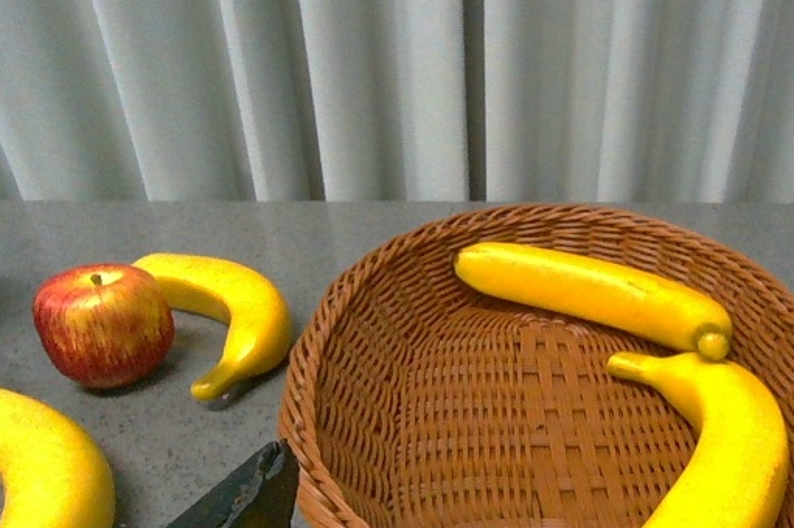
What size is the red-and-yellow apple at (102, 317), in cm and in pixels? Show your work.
True size ≈ 7.3 cm
Endpoints: (77, 267), (134, 381)
Apparent size = √((134 - 77)² + (381 - 267)²) = 127 px
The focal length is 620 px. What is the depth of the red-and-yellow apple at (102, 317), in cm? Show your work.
Distance = focal length × true size / apparent size = 620 × 7.3 / 127 = 35.6 cm
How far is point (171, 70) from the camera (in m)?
0.621
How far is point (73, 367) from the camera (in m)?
0.346
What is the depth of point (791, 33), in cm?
59.5
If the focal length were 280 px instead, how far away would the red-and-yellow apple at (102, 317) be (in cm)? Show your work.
Distance = focal length × true size / apparent size = 280 × 7.3 / 127 = 16.1 cm
